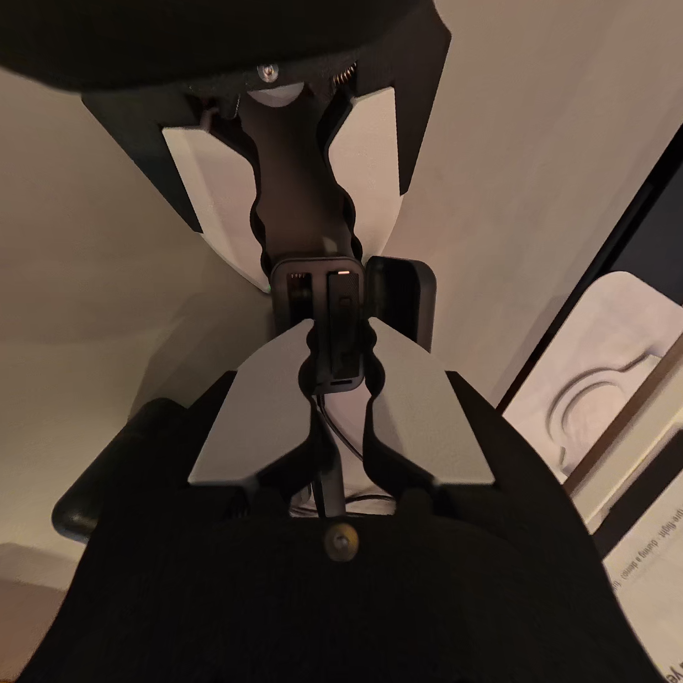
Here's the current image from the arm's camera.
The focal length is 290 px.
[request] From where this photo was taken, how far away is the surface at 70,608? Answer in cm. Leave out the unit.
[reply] 4.5
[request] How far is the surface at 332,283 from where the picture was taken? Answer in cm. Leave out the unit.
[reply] 13.8
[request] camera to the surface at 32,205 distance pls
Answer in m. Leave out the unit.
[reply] 0.150
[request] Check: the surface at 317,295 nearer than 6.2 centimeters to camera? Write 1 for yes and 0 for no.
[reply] 0
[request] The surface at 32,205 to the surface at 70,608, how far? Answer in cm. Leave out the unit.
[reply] 19.5
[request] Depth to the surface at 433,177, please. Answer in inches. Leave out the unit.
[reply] 7.1
